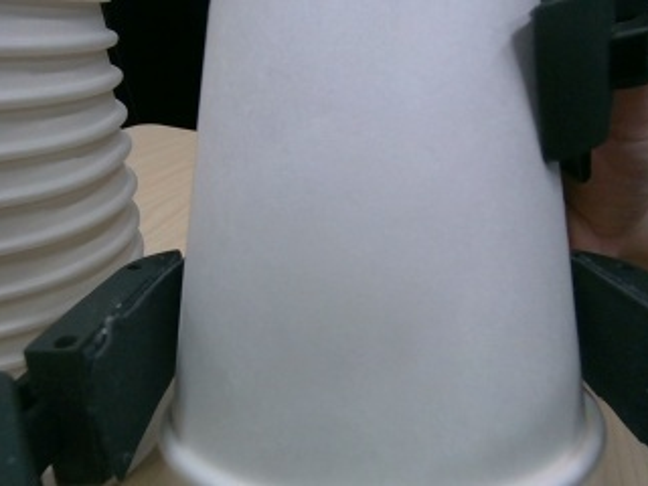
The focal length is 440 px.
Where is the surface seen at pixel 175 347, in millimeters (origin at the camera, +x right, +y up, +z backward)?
(-29, -20, -86)

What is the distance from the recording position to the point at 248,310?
65 mm

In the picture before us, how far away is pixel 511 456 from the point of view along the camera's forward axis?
6.2 cm

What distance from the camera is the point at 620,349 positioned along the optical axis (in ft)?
0.234

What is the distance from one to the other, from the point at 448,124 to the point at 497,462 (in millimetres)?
48

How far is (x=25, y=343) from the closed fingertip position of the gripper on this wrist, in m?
0.103

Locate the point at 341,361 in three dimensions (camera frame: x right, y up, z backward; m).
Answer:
(0.002, -0.017, -0.061)

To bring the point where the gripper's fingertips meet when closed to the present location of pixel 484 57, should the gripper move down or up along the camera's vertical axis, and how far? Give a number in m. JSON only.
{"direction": "up", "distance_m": 0.031}

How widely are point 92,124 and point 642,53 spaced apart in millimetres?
133

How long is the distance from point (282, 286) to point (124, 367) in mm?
30

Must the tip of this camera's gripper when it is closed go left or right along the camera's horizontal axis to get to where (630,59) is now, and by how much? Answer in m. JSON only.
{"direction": "right", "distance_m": 0.043}

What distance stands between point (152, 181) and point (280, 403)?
427 mm

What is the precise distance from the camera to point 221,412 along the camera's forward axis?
6.8 centimetres

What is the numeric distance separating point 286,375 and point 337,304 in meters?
0.013

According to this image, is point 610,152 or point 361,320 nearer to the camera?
point 361,320

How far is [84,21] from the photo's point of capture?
0.121 meters

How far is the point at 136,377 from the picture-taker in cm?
7.3

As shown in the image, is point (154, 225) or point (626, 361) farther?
point (154, 225)

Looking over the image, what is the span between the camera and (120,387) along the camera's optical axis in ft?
0.226

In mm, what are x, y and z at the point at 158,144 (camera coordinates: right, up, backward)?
(-209, 125, -556)

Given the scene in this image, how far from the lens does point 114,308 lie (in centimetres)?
7.1

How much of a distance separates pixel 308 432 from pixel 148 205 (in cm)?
37.2

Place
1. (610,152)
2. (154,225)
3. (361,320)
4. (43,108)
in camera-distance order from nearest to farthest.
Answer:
(361,320)
(43,108)
(610,152)
(154,225)

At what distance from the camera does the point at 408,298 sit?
60mm

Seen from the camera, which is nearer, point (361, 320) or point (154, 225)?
point (361, 320)

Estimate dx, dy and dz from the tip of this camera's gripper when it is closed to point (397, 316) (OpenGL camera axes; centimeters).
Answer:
(-0.1, -0.4, 5.3)

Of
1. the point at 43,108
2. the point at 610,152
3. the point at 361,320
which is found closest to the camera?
the point at 361,320
